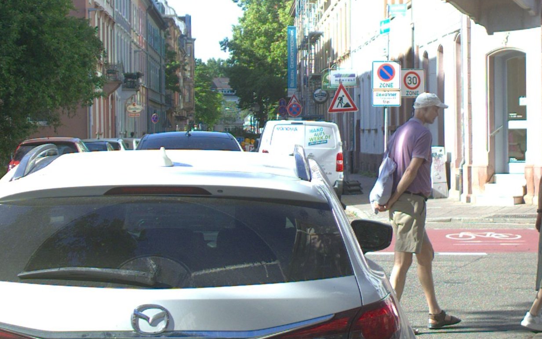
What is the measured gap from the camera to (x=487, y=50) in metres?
30.1

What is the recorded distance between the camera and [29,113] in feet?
169

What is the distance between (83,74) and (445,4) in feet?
38.3

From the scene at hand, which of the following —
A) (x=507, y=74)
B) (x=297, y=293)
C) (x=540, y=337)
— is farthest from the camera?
(x=507, y=74)

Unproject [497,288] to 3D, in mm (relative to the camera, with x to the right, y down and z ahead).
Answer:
(2173, 1133, 14436)

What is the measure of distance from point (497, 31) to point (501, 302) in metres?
17.3

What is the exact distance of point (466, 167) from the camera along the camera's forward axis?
33.0 m

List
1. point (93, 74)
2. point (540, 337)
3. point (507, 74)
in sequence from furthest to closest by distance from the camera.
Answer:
point (93, 74) > point (507, 74) > point (540, 337)

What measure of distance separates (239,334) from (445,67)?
32.5 meters

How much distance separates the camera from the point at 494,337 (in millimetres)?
11224

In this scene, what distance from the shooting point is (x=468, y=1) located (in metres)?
29.6

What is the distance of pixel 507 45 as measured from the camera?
2976 centimetres

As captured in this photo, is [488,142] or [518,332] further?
[488,142]

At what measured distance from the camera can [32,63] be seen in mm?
42421

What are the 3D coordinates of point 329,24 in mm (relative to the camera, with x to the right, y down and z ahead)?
(3037, -7490, 78138)

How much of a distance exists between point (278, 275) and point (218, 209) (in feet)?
1.36

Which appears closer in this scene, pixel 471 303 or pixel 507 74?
pixel 471 303

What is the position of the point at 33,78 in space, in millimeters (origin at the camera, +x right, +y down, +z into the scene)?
(-6648, -2543, 42159)

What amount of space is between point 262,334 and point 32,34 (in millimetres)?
38014

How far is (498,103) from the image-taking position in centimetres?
2988

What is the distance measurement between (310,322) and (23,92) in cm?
4236

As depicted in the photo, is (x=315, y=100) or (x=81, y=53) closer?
(x=81, y=53)

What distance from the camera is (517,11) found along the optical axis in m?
29.4
